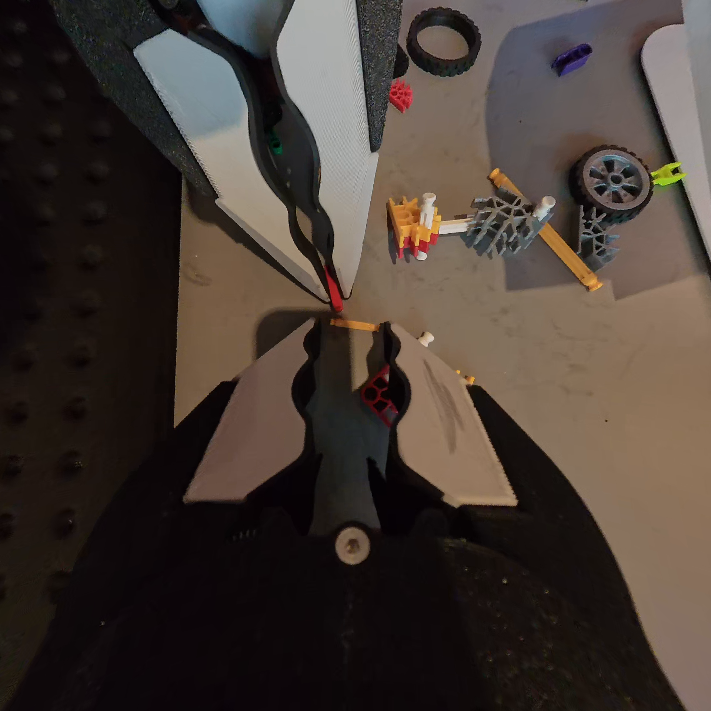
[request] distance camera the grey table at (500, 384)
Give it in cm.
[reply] 15.3
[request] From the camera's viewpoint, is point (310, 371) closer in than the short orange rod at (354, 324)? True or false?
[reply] true
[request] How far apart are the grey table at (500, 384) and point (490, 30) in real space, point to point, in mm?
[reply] 229
